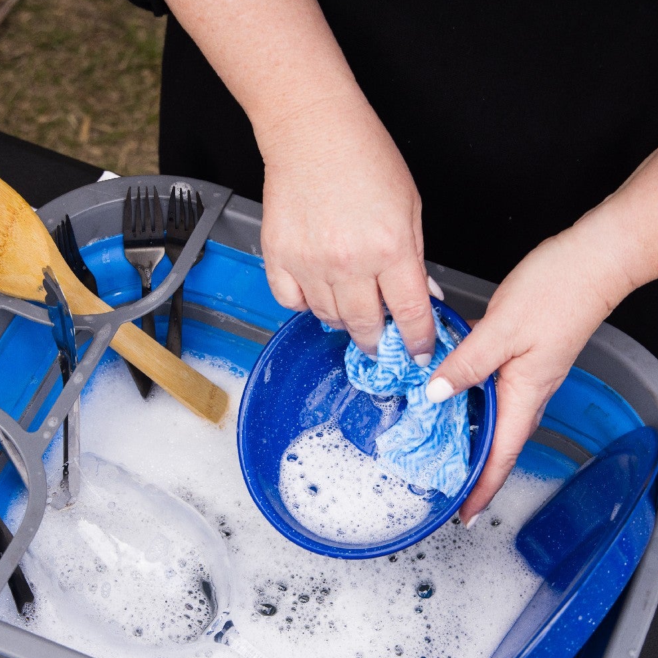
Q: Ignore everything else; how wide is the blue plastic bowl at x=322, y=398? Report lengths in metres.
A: About 0.151m.
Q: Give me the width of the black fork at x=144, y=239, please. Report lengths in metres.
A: About 0.022m.
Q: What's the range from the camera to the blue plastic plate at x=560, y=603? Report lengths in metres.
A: About 0.651m.
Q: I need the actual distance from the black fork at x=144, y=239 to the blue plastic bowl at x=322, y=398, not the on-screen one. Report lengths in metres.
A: About 0.148m.
